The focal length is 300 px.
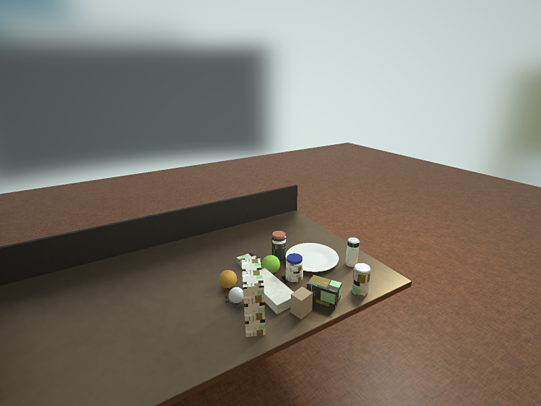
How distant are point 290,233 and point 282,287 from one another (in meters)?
0.545

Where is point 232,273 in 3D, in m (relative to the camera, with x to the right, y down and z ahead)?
(-0.162, 0.299, 1.285)

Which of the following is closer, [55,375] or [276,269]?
[55,375]

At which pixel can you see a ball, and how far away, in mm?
(236,295), 1181 mm

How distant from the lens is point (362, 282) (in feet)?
3.955

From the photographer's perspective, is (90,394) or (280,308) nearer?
(90,394)

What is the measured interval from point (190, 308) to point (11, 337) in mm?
613

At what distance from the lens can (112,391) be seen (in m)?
0.876

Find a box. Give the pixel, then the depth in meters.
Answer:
(253,297), 0.991 meters

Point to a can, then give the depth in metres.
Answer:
[361, 279], 1.201 metres

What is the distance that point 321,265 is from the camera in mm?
1437

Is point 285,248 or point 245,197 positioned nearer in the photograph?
point 285,248

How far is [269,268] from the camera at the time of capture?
1353 mm

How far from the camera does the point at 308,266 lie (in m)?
1.428

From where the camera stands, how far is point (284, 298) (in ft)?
3.831

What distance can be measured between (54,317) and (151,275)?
0.379m

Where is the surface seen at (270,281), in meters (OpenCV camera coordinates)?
(-0.001, 0.329, 1.266)

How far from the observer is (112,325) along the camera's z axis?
1.114 metres

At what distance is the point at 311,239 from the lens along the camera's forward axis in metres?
1.674

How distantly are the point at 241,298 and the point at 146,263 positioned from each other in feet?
1.904
